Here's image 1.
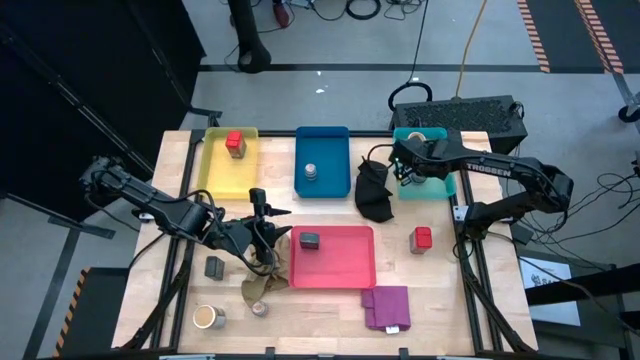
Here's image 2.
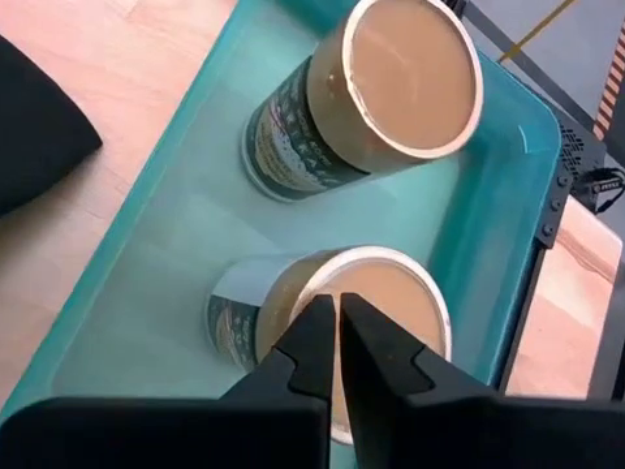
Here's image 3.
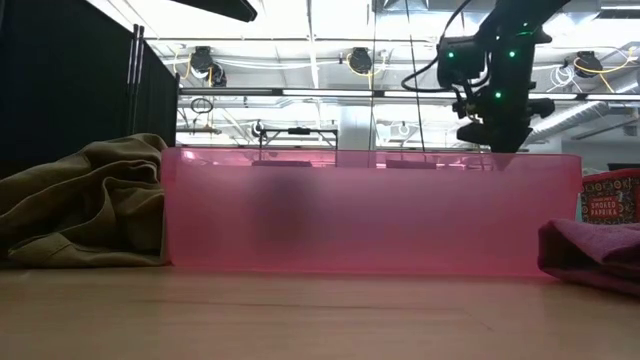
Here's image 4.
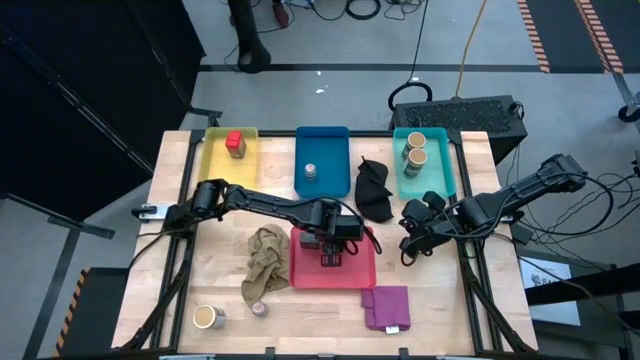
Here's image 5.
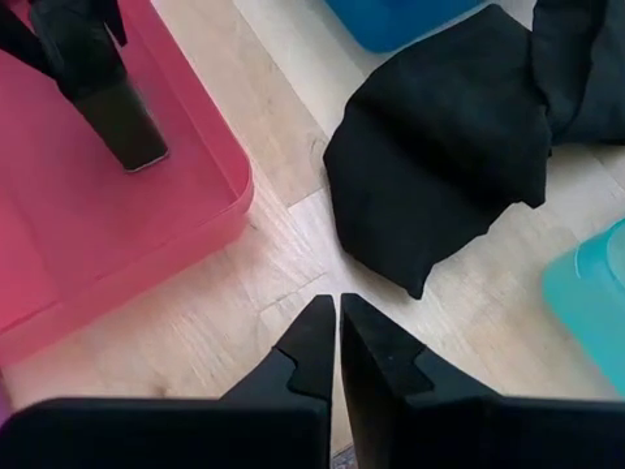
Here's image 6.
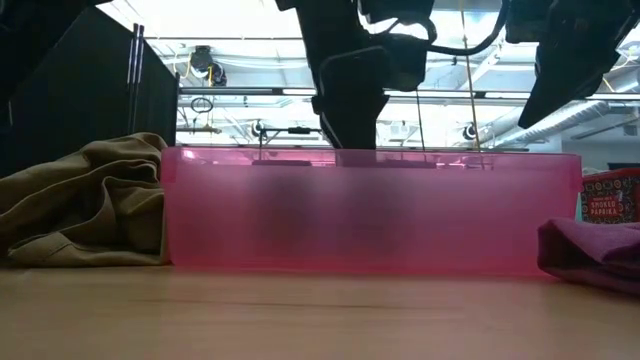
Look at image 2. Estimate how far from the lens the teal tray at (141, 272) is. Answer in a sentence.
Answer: Measured from the camera, the teal tray at (141, 272) is 198 millimetres away.
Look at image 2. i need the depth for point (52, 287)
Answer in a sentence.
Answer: As far as I can tell, point (52, 287) is 181 millimetres from the camera.
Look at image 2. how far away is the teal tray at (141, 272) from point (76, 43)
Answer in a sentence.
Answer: As the crow flies, point (76, 43) to the teal tray at (141, 272) is 114 millimetres.
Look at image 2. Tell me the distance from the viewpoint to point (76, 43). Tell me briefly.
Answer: Point (76, 43) appears at a camera distance of 194 millimetres.
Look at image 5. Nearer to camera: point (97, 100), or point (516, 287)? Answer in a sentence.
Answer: In the depth comparison of point (97, 100) and point (516, 287), the closer one is point (97, 100).
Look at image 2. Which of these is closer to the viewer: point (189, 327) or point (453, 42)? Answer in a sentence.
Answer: Looking at point (189, 327) and point (453, 42), the camera sits closer to point (453, 42).
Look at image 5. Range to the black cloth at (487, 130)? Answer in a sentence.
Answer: The camera sees the black cloth at (487, 130) at a depth of 209 millimetres.
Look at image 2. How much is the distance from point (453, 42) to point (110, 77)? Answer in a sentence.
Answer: The actual distance between point (453, 42) and point (110, 77) is close to 157 millimetres.
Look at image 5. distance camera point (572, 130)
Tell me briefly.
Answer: Point (572, 130) has a depth from the camera of 218 millimetres.
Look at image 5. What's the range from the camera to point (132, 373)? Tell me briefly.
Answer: Along the camera's viewing axis, point (132, 373) is 226 millimetres out.
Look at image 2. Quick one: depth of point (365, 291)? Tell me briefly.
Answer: The distance between the lens and point (365, 291) is 121 millimetres.
